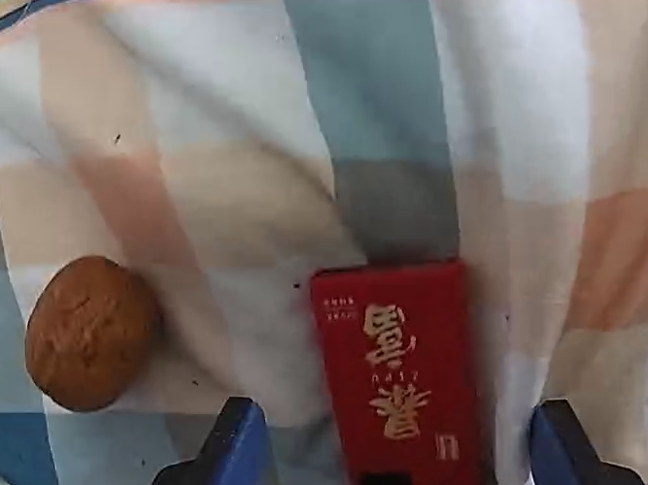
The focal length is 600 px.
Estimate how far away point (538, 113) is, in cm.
10.9
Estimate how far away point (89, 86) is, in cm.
12.9
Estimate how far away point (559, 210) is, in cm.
11.4
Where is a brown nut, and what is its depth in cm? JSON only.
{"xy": [95, 315], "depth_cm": 13.0}
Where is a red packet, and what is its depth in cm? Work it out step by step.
Pixel: (392, 328)
Endpoints: (332, 401), (474, 389)
Size in the image = √((474 - 332)² + (401 - 389)²) = 143 px
Actual size ≈ 3.2 cm
Depth = focal length · actual size / size in the image = 600 · 3.2 / 143 = 13.4 cm
